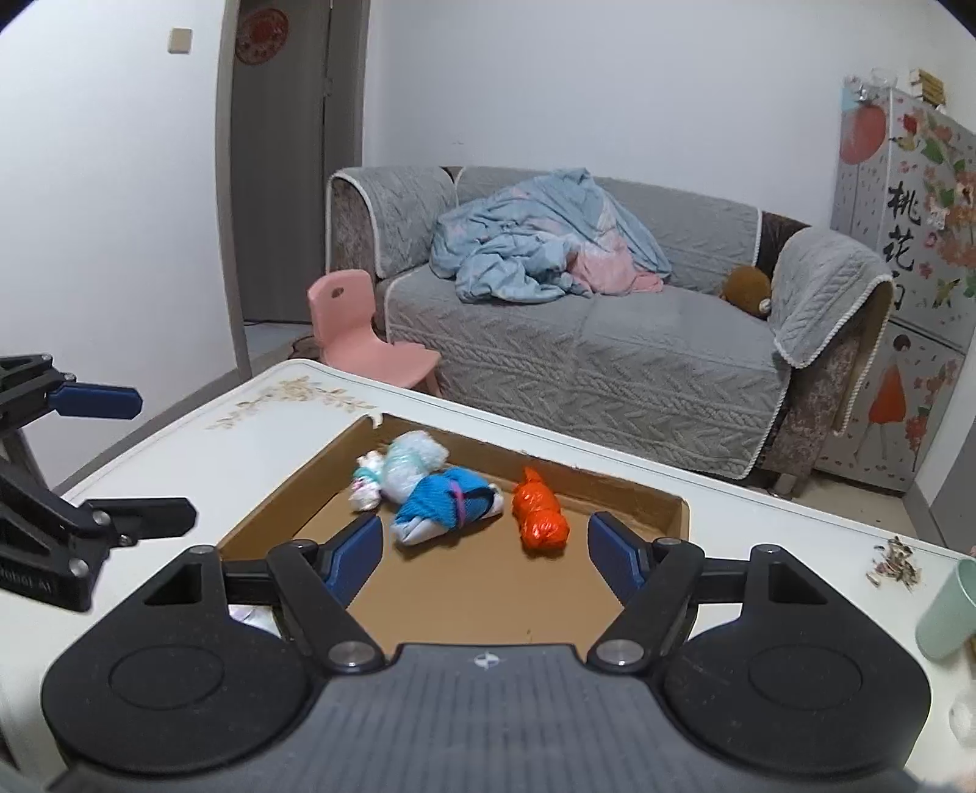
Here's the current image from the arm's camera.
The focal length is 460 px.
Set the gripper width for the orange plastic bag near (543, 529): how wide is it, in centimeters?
4.0 cm.
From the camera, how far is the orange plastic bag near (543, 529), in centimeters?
35.7 cm.
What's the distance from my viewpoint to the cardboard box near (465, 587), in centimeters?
33.5 cm.
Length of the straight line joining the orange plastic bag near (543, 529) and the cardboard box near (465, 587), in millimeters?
78 mm.
